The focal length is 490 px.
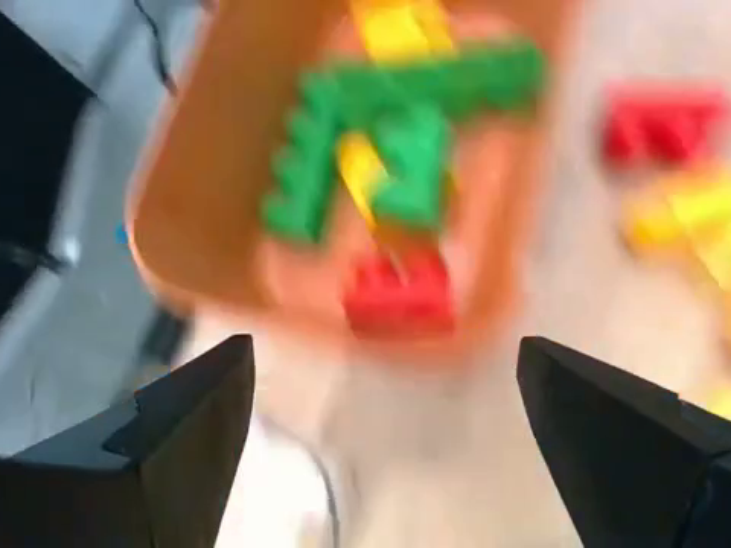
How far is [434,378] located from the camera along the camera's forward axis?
30.2 centimetres

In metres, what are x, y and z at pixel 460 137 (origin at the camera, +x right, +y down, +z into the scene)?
(0.062, -0.090, 0.329)

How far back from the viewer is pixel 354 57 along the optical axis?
1.140ft

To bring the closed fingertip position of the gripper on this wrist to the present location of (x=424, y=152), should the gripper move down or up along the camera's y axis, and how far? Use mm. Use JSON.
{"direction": "up", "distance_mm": 86}

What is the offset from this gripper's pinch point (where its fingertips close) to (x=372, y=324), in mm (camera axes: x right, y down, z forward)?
(-2, 10, 185)

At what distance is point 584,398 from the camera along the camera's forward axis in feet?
0.277

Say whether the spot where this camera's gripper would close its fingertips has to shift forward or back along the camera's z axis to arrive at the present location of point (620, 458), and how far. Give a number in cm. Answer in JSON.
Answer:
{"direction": "back", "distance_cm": 3.4}

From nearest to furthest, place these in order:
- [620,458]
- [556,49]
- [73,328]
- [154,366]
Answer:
[620,458] → [556,49] → [154,366] → [73,328]

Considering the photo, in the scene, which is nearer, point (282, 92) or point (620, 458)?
point (620, 458)

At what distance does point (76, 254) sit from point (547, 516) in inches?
56.09

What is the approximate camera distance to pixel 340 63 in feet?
1.090

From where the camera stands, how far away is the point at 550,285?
0.997ft

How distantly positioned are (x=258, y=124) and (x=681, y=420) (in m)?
0.289

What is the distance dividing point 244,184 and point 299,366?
12.1cm

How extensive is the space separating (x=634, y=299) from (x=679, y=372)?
4.6 centimetres

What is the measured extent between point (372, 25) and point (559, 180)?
0.160m

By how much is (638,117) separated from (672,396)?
0.864ft

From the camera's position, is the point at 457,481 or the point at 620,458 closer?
the point at 620,458

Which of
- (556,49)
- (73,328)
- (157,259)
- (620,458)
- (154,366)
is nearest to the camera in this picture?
(620,458)

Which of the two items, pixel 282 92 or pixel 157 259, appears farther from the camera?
pixel 282 92

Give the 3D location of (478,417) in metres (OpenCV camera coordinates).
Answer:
(0.066, 0.085, 0.292)

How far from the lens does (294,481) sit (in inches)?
11.80

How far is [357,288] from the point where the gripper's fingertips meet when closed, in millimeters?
177

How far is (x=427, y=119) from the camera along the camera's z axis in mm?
277

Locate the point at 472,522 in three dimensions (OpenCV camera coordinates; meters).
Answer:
(0.060, 0.141, 0.279)

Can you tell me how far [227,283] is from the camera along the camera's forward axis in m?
0.261

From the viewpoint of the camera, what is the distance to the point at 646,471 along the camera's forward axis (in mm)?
71
